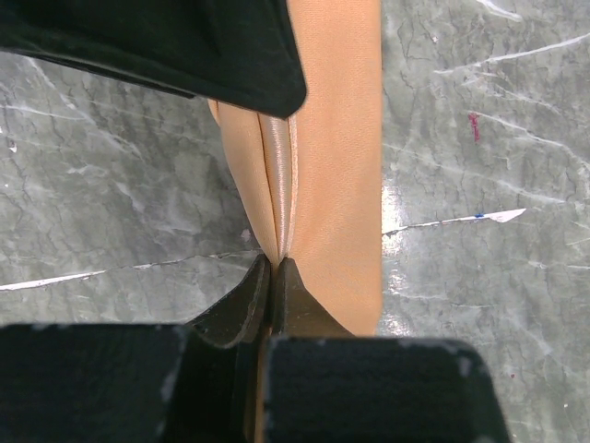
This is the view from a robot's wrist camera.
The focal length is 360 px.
How far is the cloth @ <323, 157> to the spot at <157, 121>? [meters] Just the number. 0.087
Is the spot at <442, 18> nearer the camera than the cloth @ <323, 157> is? Reply YES or NO. NO.
Is the spot at <394, 221> less than 0.4 metres from the camera? Reply YES or NO. YES.
